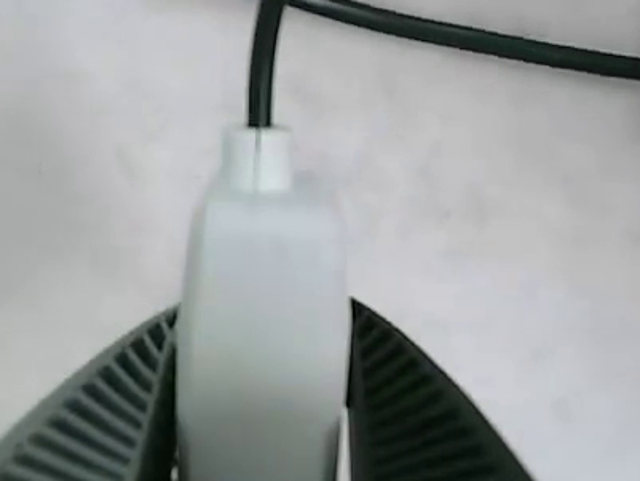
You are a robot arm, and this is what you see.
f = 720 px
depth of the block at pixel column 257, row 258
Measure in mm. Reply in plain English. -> From the viewpoint of this photo, the block at pixel column 257, row 258 is 109 mm away.
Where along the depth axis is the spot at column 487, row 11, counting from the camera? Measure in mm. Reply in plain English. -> The distance from the camera to the spot at column 487, row 11 comes out to 172 mm.
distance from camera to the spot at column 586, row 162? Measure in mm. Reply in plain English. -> The spot at column 586, row 162 is at a depth of 194 mm.
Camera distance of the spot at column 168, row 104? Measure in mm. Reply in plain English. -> The picture puts the spot at column 168, row 104 at a depth of 176 mm.
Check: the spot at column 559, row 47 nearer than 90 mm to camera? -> no
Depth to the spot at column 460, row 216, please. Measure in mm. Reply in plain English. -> The picture puts the spot at column 460, row 216 at a depth of 199 mm.
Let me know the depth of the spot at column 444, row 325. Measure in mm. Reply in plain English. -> The distance from the camera to the spot at column 444, row 325 is 216 mm.
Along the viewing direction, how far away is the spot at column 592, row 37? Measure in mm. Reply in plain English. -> The distance between the lens and the spot at column 592, row 37 is 177 mm.
